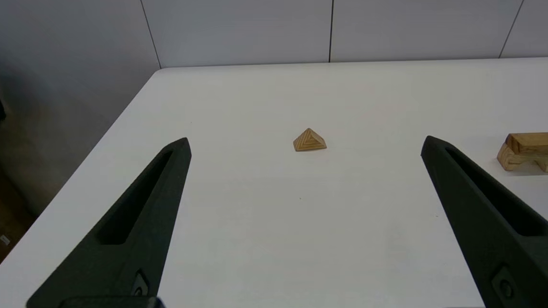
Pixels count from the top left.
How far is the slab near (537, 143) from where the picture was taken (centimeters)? 37.4
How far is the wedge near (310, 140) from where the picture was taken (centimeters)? 45.9
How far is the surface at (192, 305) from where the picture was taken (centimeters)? 28.9
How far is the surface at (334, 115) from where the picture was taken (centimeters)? 53.3
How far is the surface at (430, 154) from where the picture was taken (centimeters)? 11.7
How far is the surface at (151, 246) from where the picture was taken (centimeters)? 8.4
